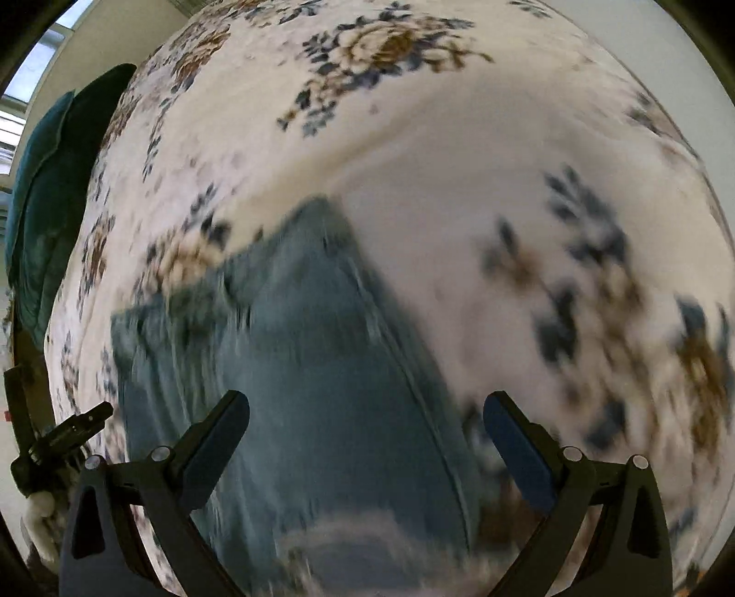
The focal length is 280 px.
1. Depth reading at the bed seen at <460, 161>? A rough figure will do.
approximately 198 millimetres
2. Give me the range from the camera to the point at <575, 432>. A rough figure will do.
approximately 154 millimetres
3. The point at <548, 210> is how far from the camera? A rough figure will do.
approximately 176 millimetres
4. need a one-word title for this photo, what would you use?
Laundry
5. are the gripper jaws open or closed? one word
Open
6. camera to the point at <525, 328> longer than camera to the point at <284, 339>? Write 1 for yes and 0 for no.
0
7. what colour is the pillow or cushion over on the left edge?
dark green
